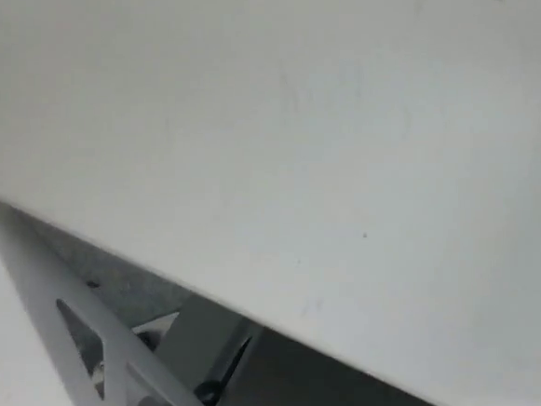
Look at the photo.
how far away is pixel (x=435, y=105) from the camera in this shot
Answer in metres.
0.316 m
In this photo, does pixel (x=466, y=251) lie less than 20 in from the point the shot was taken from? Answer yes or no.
Yes
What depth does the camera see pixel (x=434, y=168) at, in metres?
0.319 m
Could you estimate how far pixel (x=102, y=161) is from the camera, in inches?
14.1 in
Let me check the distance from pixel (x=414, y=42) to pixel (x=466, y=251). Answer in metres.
0.082 m
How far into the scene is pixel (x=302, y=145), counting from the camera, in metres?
0.333 m
